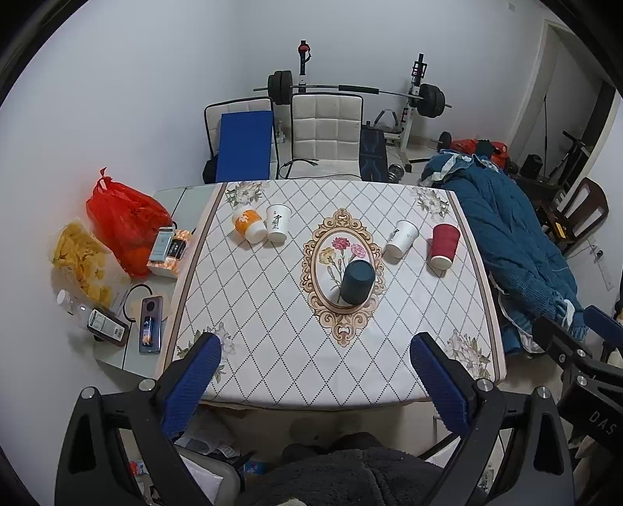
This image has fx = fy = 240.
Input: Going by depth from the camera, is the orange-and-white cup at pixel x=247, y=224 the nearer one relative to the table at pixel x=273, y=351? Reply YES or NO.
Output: NO
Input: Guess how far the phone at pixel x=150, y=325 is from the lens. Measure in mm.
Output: 498 mm
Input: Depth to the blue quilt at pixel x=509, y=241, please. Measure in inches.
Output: 41.9 in
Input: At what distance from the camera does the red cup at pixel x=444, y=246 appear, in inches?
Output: 22.4 in
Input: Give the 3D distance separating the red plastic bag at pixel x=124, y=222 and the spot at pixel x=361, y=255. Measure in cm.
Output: 66.0 cm
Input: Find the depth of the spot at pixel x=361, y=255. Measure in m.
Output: 0.625 m
